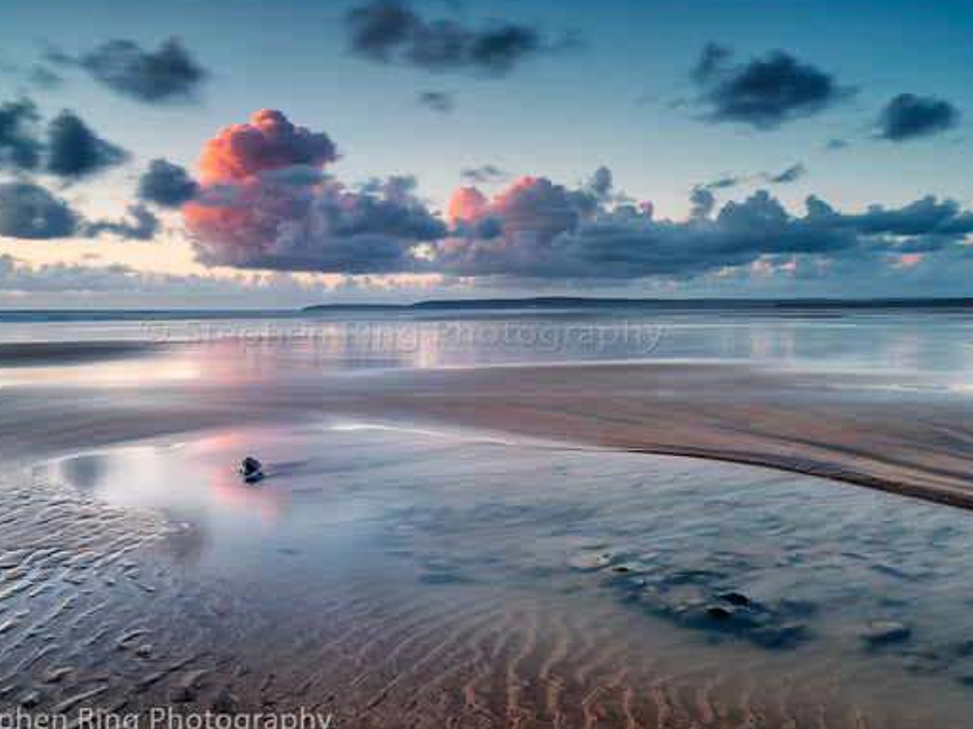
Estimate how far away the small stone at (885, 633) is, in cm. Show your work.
Edge pixels: (861, 634), (910, 634)
True size ≈ 37.8 cm
Apparent size = 910 − 861 = 49 px
Focal length ≈ 570 px
Distance = focal length × true size ÷ apparent size = 570 × 37.8 ÷ 49 = 439.7 cm
